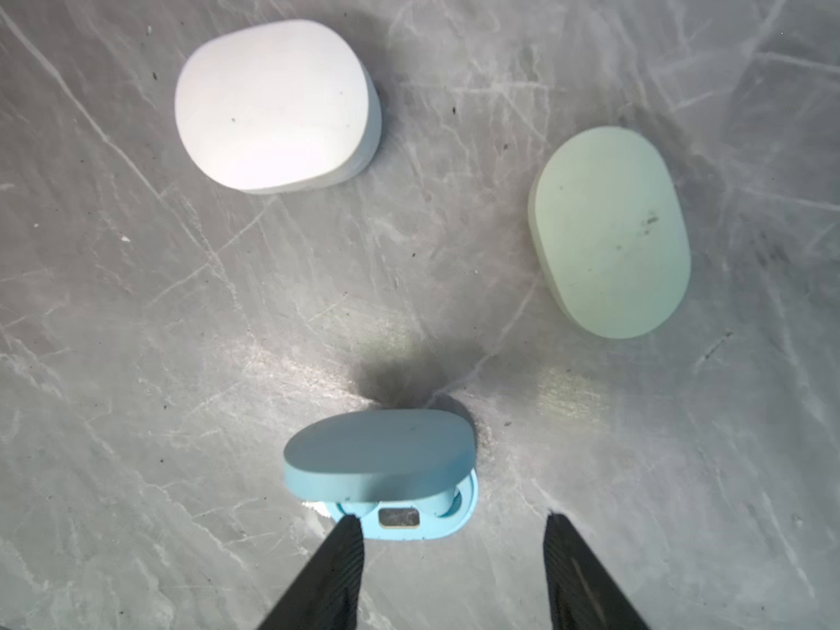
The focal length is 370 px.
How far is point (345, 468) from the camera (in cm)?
10.4
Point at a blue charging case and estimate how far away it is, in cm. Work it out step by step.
Position in the image: (386, 463)
Opposite edges: (284, 478), (475, 473)
Apparent size = √((475 − 284)² + (478 − 473)²) = 191 px
True size ≈ 5.5 cm
Depth = focal length × true size ÷ apparent size = 370 × 5.5 ÷ 191 = 10.7 cm
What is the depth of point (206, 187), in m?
0.139
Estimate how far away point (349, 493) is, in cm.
10.1
